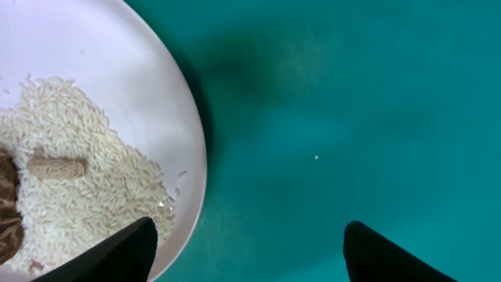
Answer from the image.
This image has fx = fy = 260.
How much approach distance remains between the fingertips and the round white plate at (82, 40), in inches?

Estimated 2.7 in.

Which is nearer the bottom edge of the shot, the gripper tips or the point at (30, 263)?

The point at (30, 263) is nearer the bottom of the shot than the gripper tips.

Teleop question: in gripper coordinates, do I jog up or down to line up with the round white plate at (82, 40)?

The gripper should go up.

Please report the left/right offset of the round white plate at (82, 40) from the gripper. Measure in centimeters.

Just about 8.6 cm left.

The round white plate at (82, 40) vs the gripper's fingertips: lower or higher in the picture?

The round white plate at (82, 40) is higher in the picture.

